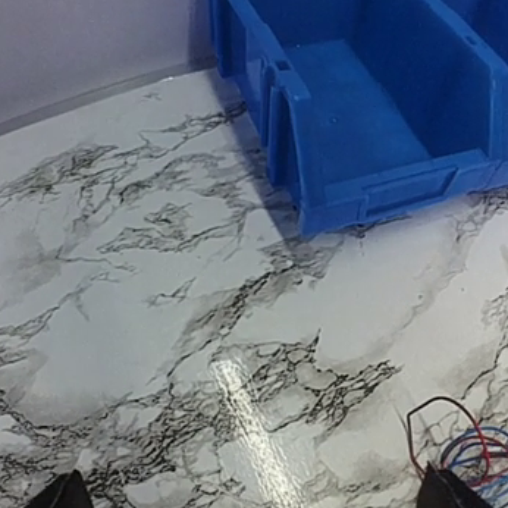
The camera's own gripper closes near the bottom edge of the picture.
Which way and how far, horizontally and vertically, to line the fingers up with the blue bin near (411,77) in metres? Round it.

Right 0.13 m / up 0.06 m.

How far ahead, along the approach direction, is the blue bin near (411,77) from the gripper fingers in metres? Round it.

0.34 m.

